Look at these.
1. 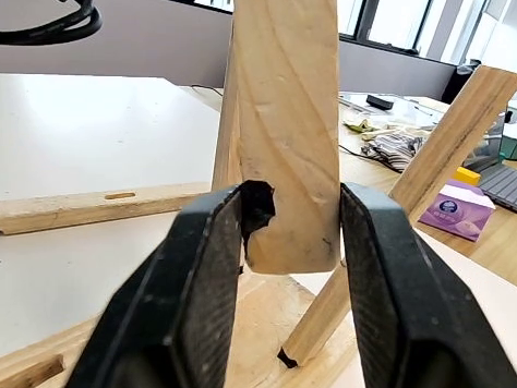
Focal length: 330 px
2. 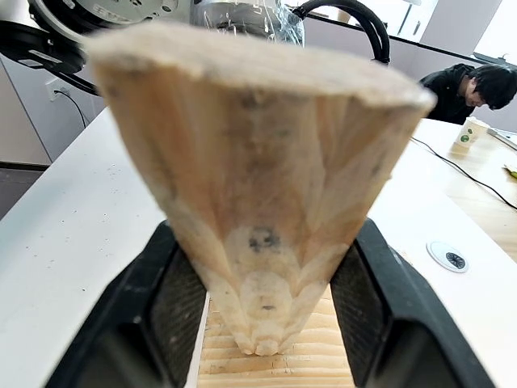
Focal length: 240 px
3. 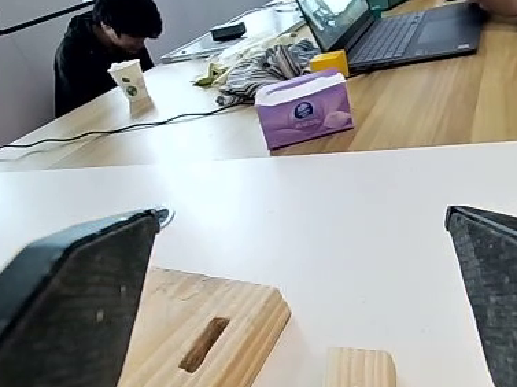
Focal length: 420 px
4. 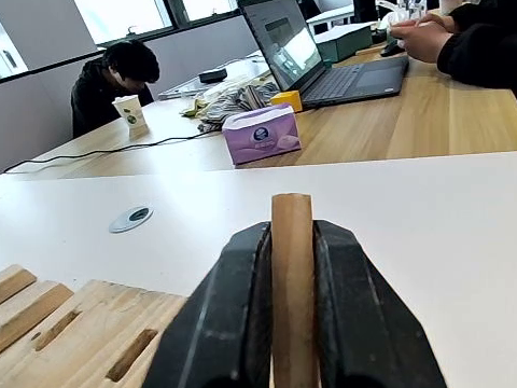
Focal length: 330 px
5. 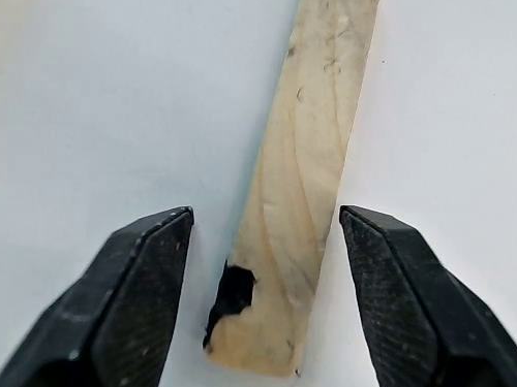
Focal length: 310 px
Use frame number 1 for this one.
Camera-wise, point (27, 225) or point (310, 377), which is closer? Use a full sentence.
Of point (27, 225) and point (310, 377), nearest the camera position is point (310, 377).
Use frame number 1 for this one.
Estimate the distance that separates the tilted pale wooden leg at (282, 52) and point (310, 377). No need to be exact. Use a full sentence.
The estimated distance from point (310, 377) to the tilted pale wooden leg at (282, 52) is 21cm.
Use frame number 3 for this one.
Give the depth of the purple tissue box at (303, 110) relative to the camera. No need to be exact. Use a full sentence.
The distance from the camera to the purple tissue box at (303, 110) comes out to 54cm.
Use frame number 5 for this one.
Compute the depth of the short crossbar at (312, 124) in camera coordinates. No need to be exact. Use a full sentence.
From where the picture was taken, the short crossbar at (312, 124) is about 10cm away.
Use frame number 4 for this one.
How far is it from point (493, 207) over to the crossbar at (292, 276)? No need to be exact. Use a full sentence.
The segment joining point (493, 207) and the crossbar at (292, 276) has a length of 27cm.
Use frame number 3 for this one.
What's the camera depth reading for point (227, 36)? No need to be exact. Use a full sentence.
Measured from the camera, point (227, 36) is 141cm away.
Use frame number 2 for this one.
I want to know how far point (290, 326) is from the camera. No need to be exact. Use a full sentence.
The distance from the camera to point (290, 326) is 9cm.
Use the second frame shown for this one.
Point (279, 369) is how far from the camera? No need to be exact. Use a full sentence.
The distance from the camera to point (279, 369) is 10cm.
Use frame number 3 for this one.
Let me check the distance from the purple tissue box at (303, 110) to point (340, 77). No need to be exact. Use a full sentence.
The direct distance between the purple tissue box at (303, 110) and point (340, 77) works out to 7cm.
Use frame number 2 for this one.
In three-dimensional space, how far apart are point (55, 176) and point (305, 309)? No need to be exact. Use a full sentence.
distance from point (55, 176) to point (305, 309) is roughly 38cm
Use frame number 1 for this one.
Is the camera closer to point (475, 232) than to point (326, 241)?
no
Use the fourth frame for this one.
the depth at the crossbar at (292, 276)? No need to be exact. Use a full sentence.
Seen from the camera, the crossbar at (292, 276) lies at a depth of 8cm.
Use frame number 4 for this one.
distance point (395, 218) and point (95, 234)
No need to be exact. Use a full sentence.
Point (95, 234) lies at a distance from point (395, 218) of about 39cm.
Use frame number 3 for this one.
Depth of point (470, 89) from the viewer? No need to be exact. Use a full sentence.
Point (470, 89) is at a depth of 53cm.
